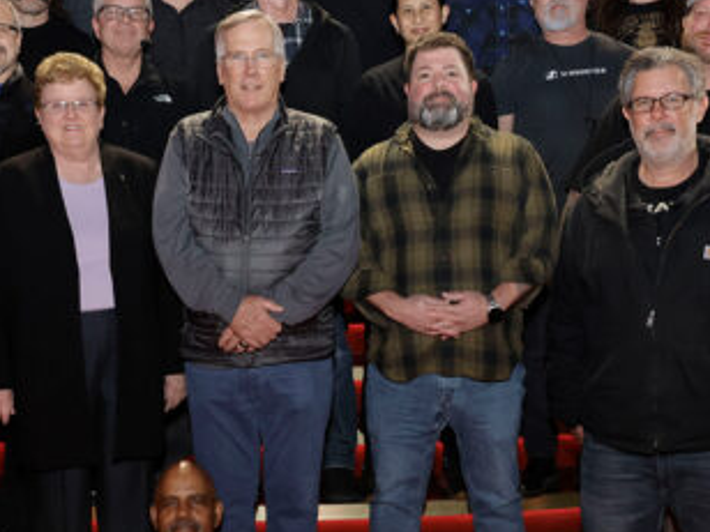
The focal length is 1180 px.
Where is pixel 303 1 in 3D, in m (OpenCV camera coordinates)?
(-0.17, -0.87, 3.90)

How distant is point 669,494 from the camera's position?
2819 millimetres

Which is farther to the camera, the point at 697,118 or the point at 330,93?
the point at 330,93

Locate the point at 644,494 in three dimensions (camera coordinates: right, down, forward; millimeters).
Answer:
(688, 543, 2805)

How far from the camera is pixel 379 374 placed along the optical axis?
3.07 meters

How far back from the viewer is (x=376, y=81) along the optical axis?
3.64 metres

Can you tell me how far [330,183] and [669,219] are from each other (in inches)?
32.1

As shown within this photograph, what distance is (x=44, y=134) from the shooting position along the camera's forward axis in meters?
3.24

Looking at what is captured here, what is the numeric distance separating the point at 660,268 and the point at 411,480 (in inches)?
32.8

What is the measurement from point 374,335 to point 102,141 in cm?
94

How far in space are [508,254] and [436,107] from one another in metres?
0.42

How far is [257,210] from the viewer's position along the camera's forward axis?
2927mm

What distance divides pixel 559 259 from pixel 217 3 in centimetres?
172

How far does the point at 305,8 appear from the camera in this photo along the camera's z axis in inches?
148

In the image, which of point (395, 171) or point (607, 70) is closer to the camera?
point (395, 171)

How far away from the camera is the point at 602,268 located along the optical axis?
9.17ft

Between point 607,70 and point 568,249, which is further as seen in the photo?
point 607,70

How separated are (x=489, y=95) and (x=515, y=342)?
0.90 m

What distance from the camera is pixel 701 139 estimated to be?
284 centimetres

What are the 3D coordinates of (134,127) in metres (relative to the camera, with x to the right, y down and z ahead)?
(-0.65, -0.41, 3.49)

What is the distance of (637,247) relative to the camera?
109 inches
